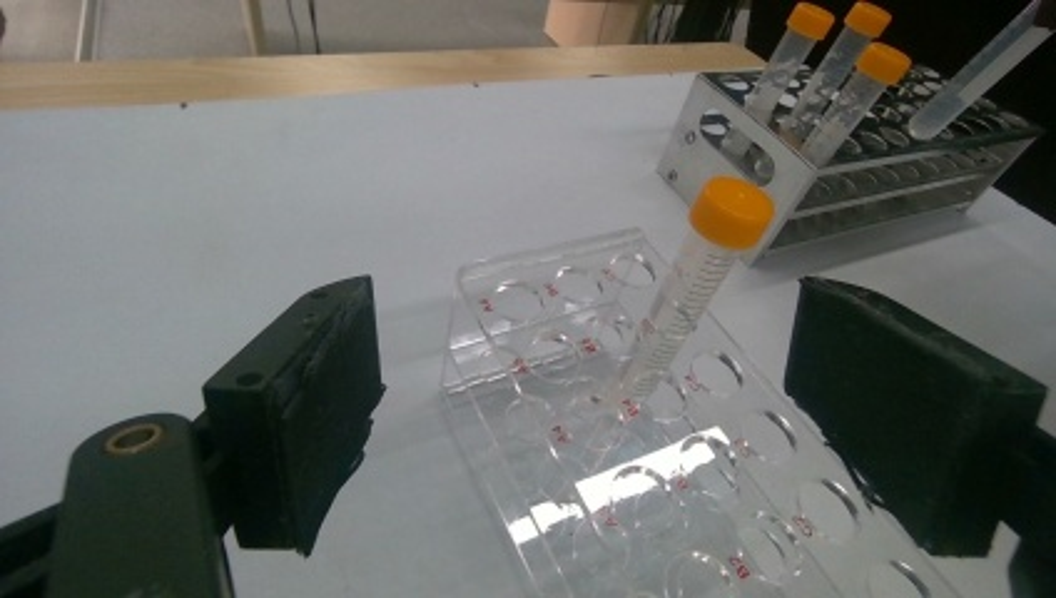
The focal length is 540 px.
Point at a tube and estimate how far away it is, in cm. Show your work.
Location: (678, 300)
Endpoints: (633, 350), (752, 184)
Apparent size = √((752 − 633)² + (350 − 184)²) = 204 px
Physical size ≈ 6.2 cm
Depth = focal length × physical size ÷ apparent size = 540 × 6.2 ÷ 204 = 16.4 cm
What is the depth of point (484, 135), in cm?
37.5
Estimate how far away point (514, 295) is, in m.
0.180
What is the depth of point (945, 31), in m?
0.950
